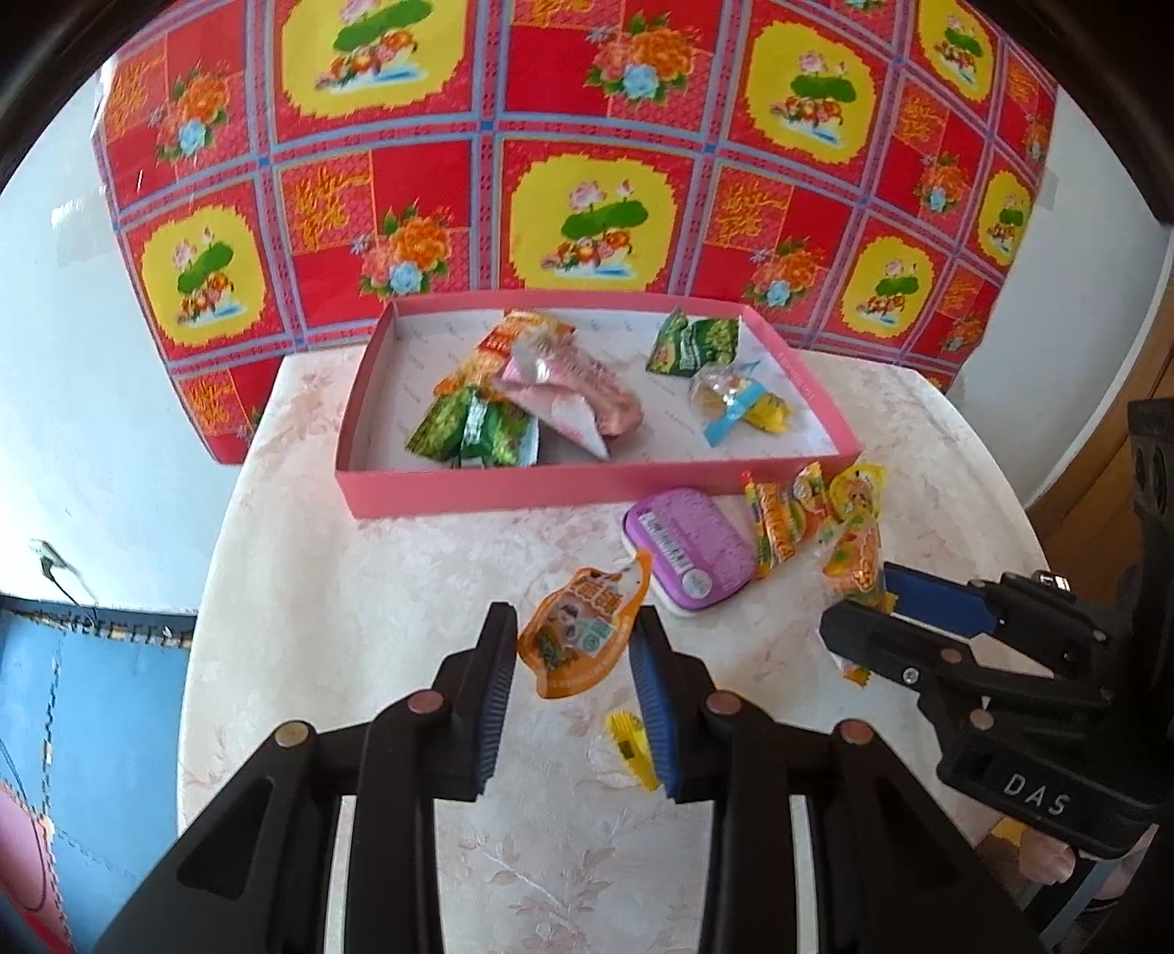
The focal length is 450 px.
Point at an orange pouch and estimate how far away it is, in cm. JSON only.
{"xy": [580, 634], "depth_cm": 11.0}
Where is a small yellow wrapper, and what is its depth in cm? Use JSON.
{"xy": [632, 740], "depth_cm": 12.9}
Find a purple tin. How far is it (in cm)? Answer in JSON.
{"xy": [686, 547], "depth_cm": 18.7}
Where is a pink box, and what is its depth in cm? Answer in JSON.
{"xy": [513, 489], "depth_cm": 20.0}
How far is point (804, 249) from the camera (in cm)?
29.0
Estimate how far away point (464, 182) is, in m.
0.229
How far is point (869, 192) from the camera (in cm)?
24.0
